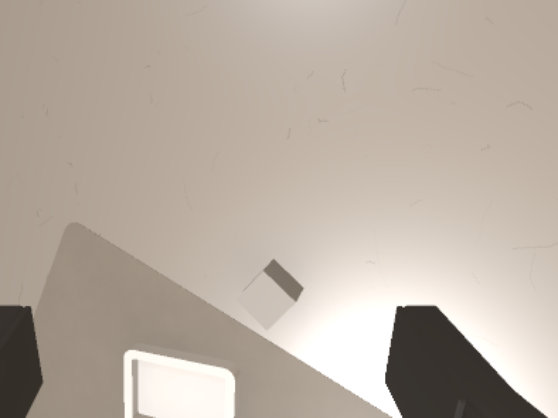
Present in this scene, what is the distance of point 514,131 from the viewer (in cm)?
27.2

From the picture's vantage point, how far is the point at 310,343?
1.050 ft

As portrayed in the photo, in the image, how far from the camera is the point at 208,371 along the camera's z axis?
32.8 cm

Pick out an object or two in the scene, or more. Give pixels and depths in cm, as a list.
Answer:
- tray (181, 396): 34.7 cm
- cube (269, 295): 29.0 cm

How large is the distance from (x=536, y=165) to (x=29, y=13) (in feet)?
1.198

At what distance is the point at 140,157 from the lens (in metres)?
0.327

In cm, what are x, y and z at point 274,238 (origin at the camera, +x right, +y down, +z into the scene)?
(-0.5, 2.1, 31.4)

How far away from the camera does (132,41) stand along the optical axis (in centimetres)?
31.4

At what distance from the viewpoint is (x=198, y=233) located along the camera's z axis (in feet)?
1.068

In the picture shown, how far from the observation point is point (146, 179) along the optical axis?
1.077 ft

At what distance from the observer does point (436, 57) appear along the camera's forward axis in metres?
0.274

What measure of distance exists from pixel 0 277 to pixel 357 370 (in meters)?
0.309

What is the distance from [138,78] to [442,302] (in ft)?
0.841

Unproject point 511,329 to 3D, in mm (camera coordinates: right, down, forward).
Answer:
(139, 73, 289)
